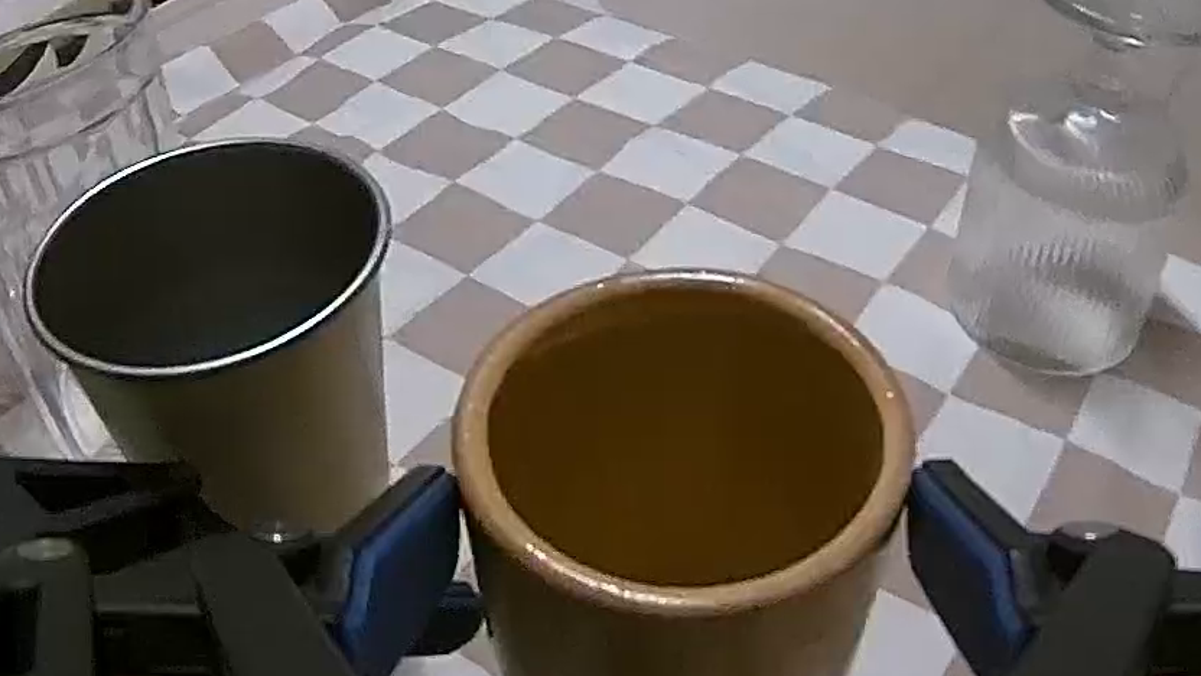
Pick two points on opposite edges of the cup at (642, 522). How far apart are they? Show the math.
True size ≈ 5.3 cm
Edge pixels: (469, 522), (895, 522)
Size in pixels = 895 − 469 = 426 px
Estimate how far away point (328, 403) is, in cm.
21.0
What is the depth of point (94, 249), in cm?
22.3
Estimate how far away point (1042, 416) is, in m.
0.32
